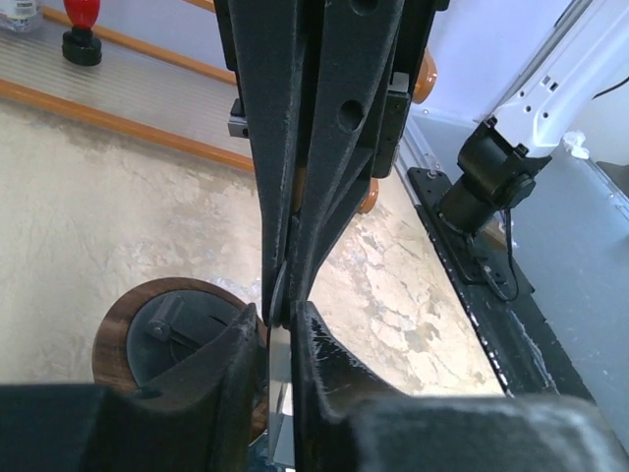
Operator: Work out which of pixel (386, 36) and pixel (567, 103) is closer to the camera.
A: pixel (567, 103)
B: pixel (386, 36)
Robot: B
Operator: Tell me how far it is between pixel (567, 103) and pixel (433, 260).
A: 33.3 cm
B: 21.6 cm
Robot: B
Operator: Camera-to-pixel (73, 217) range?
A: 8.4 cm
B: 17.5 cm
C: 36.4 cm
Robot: C
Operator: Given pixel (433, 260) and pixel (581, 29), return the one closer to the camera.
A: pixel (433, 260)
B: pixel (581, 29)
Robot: B
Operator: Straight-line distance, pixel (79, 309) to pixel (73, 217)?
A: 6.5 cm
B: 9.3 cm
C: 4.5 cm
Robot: B
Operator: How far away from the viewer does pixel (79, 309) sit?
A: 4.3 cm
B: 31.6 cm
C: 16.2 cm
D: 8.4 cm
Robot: B
